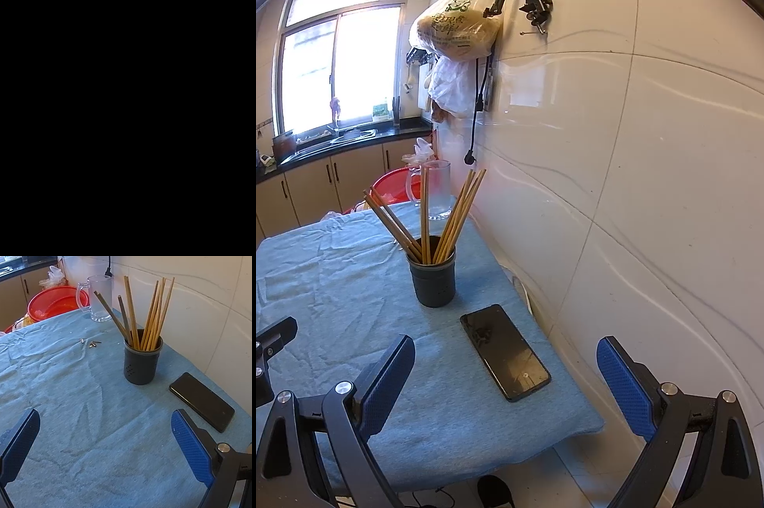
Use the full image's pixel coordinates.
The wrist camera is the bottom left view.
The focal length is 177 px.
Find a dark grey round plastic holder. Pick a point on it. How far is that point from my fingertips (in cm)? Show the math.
Where the fingertips would meet: at (105, 408), depth ≈ 13.1 cm
Dark grey round plastic holder: at (142, 363), depth ≈ 35.3 cm
Ahead = object depth − fingertip depth = 35.3 − 13.1 = 22.2 cm
Right of the fingertips ≈ 7.5 cm
Down from the fingertips ≈ -3.2 cm
Distance = √(ahead² + right² + down²) = √(22.2² + 7.5² + (-3.2)²) = 23.7 cm
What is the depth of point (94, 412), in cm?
34.7
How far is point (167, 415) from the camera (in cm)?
33.4
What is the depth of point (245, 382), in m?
0.41
